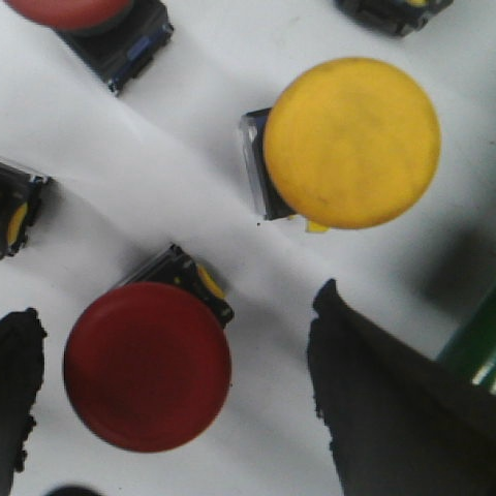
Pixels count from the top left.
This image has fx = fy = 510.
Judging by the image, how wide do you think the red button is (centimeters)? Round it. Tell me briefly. roughly 4 centimetres
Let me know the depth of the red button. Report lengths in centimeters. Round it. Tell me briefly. Somewhere near 11 centimetres.
